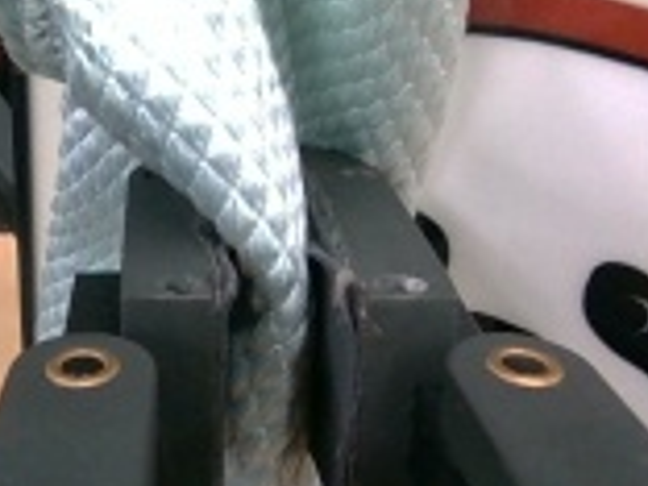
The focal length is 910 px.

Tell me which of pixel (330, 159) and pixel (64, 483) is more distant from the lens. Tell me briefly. Pixel (330, 159) is more distant.
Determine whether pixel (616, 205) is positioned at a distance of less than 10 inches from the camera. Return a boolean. true
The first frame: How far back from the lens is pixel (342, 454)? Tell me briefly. Close to 3.2 inches.
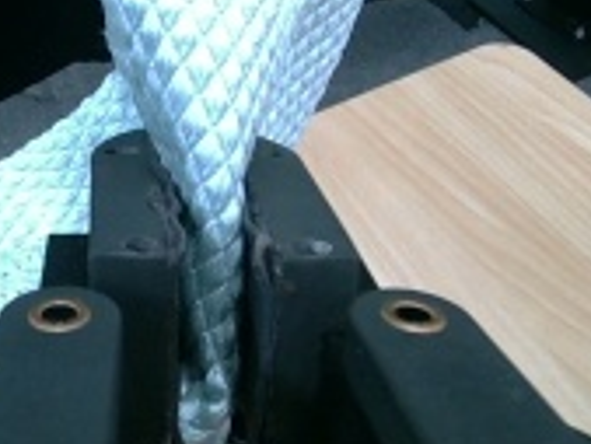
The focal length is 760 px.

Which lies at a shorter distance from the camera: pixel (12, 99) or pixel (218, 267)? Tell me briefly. Pixel (218, 267) is closer.
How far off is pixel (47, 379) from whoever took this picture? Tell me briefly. Around 2.4 inches.
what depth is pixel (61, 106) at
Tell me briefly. Estimated at 50.4 inches.
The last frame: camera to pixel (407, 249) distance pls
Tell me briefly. Somewhere near 18.6 inches.
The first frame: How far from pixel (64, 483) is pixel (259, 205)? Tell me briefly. That's roughly 1.3 inches.
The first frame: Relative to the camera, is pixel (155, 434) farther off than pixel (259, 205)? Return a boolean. false
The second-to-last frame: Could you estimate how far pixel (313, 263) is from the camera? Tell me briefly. I'd say 3.4 inches.
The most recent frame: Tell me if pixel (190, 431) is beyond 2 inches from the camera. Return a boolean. true
